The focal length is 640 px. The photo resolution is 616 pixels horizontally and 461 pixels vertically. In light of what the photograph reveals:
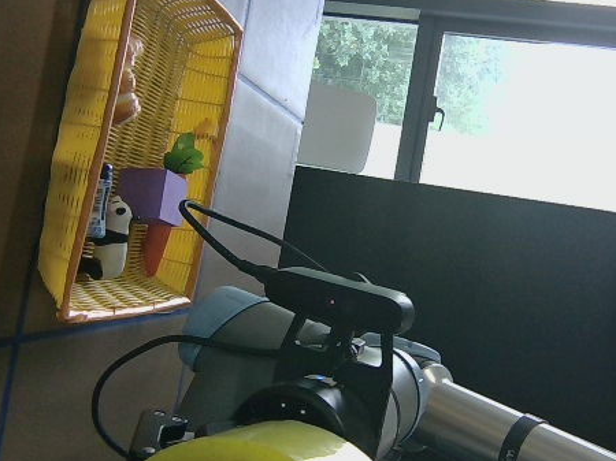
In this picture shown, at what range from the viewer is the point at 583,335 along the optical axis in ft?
6.902

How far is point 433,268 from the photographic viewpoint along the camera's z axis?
2.225 m

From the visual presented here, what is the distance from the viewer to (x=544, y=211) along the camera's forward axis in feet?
7.129

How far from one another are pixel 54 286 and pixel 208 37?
1.374 feet

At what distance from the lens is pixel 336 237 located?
231.2 centimetres

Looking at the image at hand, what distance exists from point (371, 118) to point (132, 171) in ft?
6.110

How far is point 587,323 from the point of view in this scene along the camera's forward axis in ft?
6.909

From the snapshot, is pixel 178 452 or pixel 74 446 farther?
pixel 74 446

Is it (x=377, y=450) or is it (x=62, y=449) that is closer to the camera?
(x=377, y=450)

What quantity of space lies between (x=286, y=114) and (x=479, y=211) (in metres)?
1.124

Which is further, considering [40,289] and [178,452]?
[40,289]

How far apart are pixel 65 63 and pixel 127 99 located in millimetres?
69

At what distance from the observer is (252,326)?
502 millimetres

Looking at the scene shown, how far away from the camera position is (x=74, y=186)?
2.106 ft

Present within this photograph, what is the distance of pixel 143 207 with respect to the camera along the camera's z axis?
0.760 m

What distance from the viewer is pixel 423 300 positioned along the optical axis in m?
2.221

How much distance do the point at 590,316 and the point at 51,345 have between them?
1.867m

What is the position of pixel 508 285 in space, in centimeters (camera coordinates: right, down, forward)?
(69.7, 19.1, 216.7)

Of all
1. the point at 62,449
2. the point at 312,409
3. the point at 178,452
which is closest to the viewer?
the point at 178,452

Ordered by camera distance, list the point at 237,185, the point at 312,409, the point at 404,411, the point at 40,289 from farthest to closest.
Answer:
the point at 237,185
the point at 40,289
the point at 404,411
the point at 312,409

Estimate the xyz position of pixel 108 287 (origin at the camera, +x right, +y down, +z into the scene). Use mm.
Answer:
(-232, 67, 764)

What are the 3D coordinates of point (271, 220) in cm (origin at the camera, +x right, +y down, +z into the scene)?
(-7.5, -2.0, 133.8)

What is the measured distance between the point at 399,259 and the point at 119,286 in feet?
5.139
